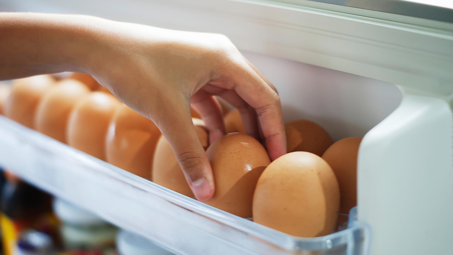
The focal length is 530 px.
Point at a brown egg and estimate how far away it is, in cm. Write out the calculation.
Pixel: (236, 172)
Endpoints: (233, 214), (239, 133)
Size in the image = √((239 − 233)² + (214 − 133)²) = 81 px
Actual size ≈ 5.0 cm
Distance = focal length × actual size ÷ size in the image = 530 × 5.0 ÷ 81 = 32.7 cm
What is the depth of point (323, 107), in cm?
37.9
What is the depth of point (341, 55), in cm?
34.0
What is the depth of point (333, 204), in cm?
30.0
